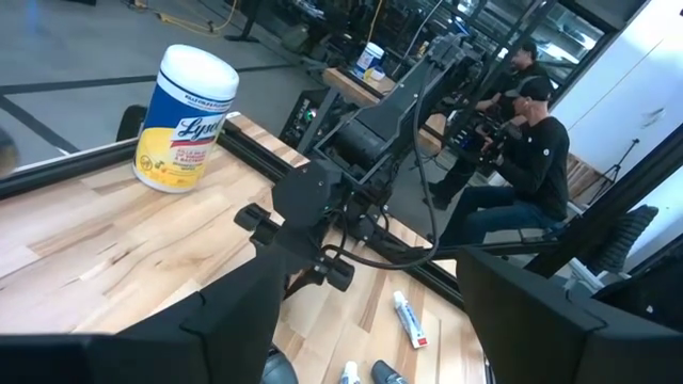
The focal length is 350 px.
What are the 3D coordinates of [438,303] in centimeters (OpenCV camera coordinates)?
(19.4, 22.3, 71.0)

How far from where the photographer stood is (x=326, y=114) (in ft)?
6.66

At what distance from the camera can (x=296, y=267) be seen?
16.27 inches

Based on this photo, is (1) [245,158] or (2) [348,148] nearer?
(2) [348,148]

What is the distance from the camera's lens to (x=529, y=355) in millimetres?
73

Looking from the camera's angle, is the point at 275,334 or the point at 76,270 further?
the point at 275,334

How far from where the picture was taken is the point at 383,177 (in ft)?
2.16

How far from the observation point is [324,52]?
4665 millimetres

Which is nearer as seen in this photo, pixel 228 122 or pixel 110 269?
pixel 110 269

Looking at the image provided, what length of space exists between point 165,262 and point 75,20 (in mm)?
3300

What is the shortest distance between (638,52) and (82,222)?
503.9 cm

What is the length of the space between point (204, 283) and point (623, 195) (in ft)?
2.21

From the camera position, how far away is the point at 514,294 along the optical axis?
7.7cm

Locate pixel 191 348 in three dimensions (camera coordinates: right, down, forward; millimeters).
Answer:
(-23, 23, 52)

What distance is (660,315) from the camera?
4.841 ft

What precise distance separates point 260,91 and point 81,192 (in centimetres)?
330.0

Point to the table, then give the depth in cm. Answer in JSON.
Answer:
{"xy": [331, 309], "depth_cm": 54.9}

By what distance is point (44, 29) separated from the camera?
7.869 feet
